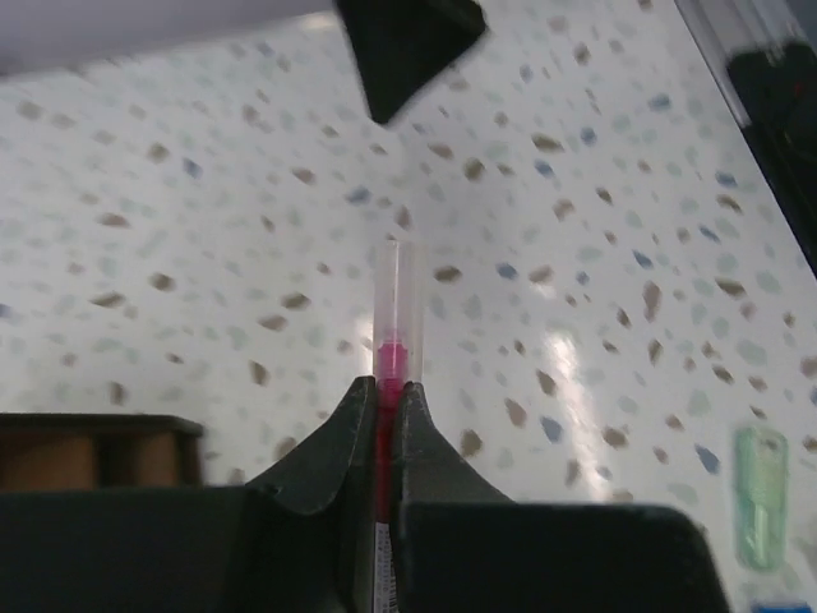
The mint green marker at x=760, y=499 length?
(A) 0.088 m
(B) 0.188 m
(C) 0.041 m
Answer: A
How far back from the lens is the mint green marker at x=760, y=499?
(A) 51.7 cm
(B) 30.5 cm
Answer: B
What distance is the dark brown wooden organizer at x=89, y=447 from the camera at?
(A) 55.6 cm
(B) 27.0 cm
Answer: B
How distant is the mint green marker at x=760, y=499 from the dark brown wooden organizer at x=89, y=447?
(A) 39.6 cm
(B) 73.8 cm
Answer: A
